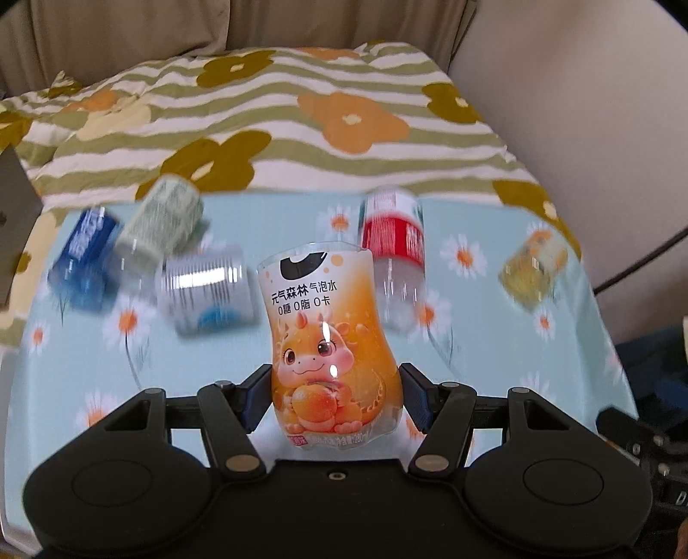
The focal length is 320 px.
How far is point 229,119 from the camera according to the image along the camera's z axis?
658 millimetres

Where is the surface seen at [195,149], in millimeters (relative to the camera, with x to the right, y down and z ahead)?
(-326, -338, 620)

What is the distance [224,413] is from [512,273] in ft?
1.066

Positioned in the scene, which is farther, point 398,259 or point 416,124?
point 416,124

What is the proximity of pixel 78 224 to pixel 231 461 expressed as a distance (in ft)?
0.979

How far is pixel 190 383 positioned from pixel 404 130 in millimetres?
758

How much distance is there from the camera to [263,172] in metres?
0.561

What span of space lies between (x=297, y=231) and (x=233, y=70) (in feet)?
2.823

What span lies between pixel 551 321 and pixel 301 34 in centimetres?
133.7

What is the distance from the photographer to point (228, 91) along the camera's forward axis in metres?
0.733

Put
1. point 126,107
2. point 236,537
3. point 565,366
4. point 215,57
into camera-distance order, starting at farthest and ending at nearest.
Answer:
1. point 215,57
2. point 126,107
3. point 565,366
4. point 236,537

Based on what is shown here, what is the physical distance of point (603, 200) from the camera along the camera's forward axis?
0.590 m

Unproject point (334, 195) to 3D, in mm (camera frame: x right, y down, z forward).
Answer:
(-6, -119, 356)

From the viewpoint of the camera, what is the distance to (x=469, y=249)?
0.350 metres

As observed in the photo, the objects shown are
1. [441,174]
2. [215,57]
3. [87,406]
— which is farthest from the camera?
[215,57]

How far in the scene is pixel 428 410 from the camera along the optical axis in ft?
0.342

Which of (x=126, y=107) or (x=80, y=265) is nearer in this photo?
(x=80, y=265)

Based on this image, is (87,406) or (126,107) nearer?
(87,406)

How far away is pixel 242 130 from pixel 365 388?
68.8 cm

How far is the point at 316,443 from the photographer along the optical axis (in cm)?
12.1

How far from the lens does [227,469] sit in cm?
5.8

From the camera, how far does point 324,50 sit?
94.3 cm

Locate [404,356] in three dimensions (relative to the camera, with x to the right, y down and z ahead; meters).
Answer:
(0.058, 0.051, 0.280)
